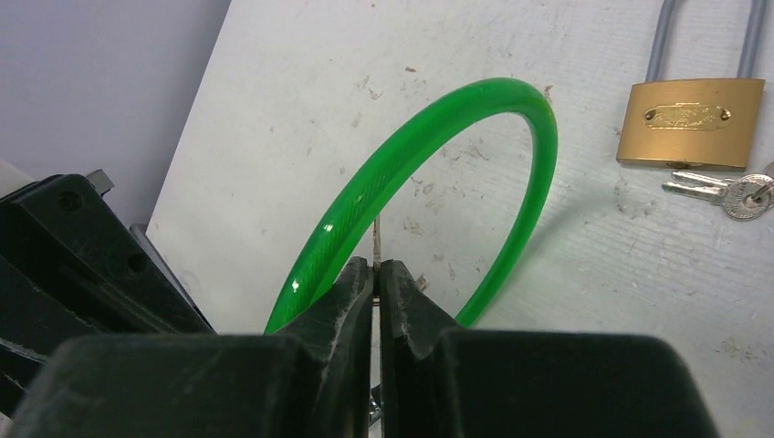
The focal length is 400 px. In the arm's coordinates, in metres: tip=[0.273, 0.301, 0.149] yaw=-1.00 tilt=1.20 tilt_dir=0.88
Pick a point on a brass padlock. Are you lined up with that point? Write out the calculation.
Brass padlock: pixel (692, 116)
Spot straight below the gripper: (514, 285)
Gap right in the image: about 0.106 m
Gap up in the image: about 0.082 m
Image right, in the arm's axes = (cos(yaw), sin(yaw)) = (cos(-1.00), sin(-1.00)) = (0.540, -0.841)
Image up, in the arm's axes = (-sin(yaw), cos(yaw)) = (0.841, 0.540)
Move = gap right * image right + gap up * image up = 0.106 * (0.540, -0.841) + 0.082 * (0.841, 0.540) = (0.126, -0.045) m
Target = tip + move = (0.273, 0.301) + (0.126, -0.045) = (0.399, 0.256) m
Distance to move = sqrt(0.126^2 + (-0.045)^2) = 0.134 m
Lined up (within 0.02 m)? 0.134 >= 0.02, so no
